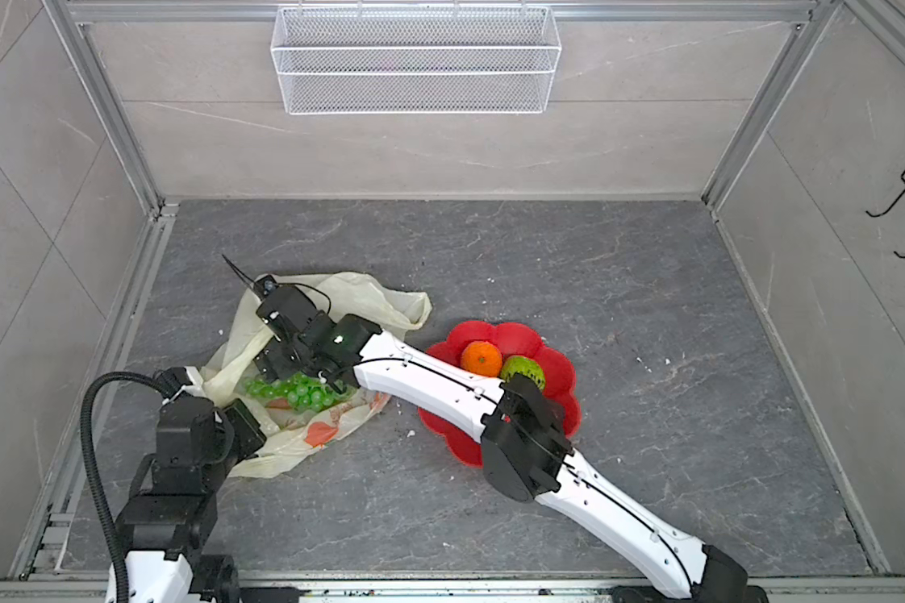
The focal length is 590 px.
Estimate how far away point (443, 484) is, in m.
0.864
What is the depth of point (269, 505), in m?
0.848
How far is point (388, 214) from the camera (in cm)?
120.8
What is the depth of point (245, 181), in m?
1.241
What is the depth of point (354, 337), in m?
0.735
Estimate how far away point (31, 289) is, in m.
0.876
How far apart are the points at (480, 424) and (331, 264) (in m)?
0.564
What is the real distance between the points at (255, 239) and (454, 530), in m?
0.651
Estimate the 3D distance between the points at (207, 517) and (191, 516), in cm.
3.2
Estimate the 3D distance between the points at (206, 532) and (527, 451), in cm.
34.3
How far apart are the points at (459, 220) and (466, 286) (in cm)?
16.7
